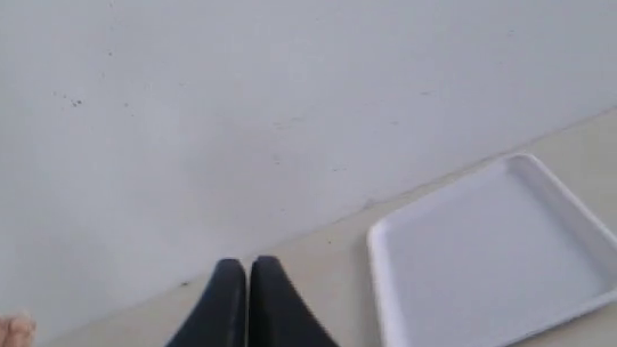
the white tray at pixel 496,257 left-right relation to gripper:
right
